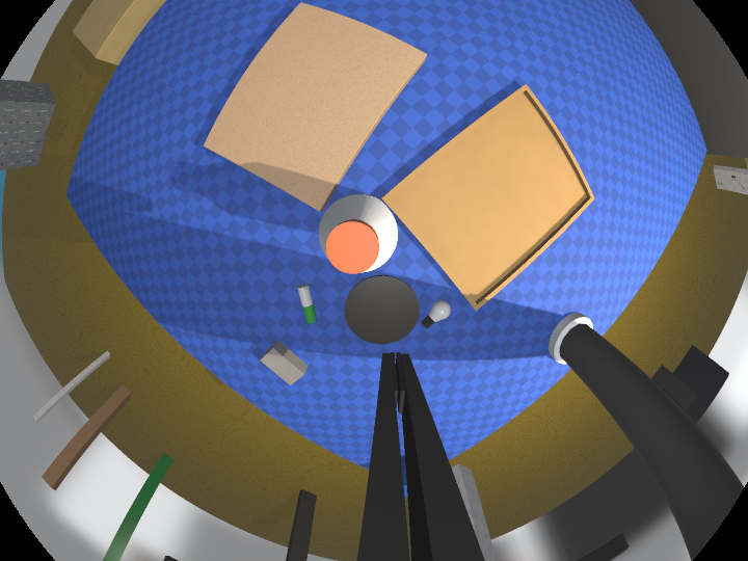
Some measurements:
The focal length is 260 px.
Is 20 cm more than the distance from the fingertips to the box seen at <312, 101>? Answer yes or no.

No.

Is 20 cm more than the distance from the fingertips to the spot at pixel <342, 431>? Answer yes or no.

No.

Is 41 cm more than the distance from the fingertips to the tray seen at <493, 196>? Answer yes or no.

Yes.

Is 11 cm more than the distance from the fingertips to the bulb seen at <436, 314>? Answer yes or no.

No.

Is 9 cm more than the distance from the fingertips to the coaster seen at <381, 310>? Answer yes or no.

No.

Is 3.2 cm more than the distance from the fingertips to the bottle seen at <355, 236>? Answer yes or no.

No.

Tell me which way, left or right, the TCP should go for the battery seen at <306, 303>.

Left.

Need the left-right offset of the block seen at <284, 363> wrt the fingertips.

Left 13.7 cm.

